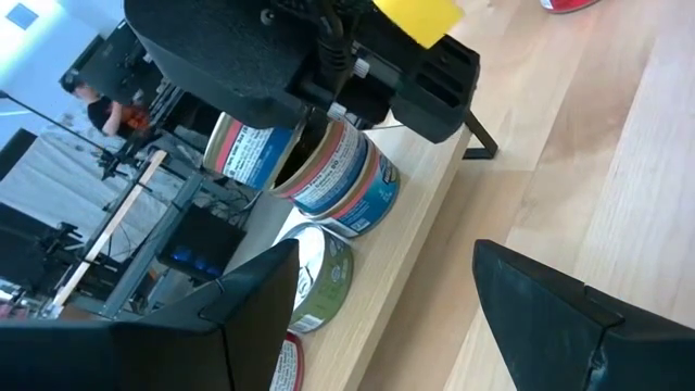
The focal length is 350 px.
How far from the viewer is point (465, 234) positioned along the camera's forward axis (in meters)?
0.273

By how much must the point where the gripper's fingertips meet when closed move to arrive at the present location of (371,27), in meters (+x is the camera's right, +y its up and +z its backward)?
(-0.001, 0.093, -0.043)

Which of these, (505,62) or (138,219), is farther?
(138,219)

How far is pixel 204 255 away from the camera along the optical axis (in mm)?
2491

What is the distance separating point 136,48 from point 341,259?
113.69 inches

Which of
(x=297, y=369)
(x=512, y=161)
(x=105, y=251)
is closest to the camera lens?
(x=297, y=369)

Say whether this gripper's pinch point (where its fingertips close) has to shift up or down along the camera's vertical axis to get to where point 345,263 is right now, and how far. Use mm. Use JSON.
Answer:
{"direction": "down", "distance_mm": 31}

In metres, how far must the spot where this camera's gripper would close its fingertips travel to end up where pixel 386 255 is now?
0.151

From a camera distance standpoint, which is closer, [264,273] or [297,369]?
[264,273]

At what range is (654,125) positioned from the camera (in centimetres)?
21.7

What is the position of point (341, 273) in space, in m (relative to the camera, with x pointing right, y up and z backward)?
(-0.007, -0.056, -0.262)

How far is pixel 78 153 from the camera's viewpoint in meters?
3.278

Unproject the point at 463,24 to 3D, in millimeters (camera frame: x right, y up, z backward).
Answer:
(142, 219, -440)

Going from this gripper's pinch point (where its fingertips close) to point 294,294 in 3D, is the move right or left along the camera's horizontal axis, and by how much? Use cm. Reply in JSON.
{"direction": "left", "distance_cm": 2.7}

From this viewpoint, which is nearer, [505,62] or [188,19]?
[188,19]

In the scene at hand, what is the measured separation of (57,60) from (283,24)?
4412 mm

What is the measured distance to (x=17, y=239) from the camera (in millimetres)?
2486

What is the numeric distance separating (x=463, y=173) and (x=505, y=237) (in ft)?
0.260

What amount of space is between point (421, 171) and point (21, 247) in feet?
10.804

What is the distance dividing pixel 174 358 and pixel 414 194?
0.783ft

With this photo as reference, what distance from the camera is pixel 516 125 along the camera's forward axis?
0.965 ft

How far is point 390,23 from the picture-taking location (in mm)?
152

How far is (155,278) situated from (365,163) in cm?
291.4

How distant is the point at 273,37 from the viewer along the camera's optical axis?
0.102m

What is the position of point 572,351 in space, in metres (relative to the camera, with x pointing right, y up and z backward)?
(0.041, -0.028, -0.065)

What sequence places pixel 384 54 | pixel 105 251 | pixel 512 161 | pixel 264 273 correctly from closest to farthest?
pixel 264 273, pixel 384 54, pixel 512 161, pixel 105 251

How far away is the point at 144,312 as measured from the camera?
262.2 centimetres
